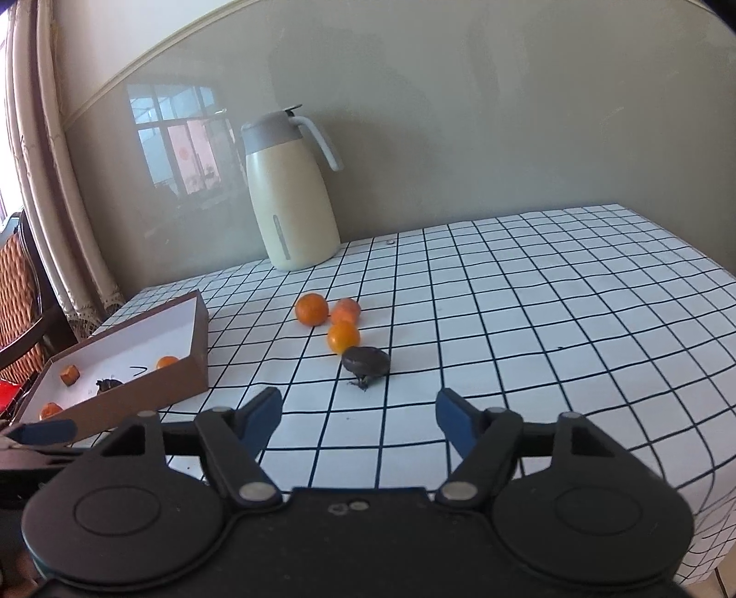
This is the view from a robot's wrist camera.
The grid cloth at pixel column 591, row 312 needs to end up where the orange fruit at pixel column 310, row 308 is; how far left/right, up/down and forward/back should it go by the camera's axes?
left 28.6 centimeters, then up 0.5 centimeters, then forward 9.9 centimeters
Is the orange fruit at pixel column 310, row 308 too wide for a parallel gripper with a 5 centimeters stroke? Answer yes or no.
no
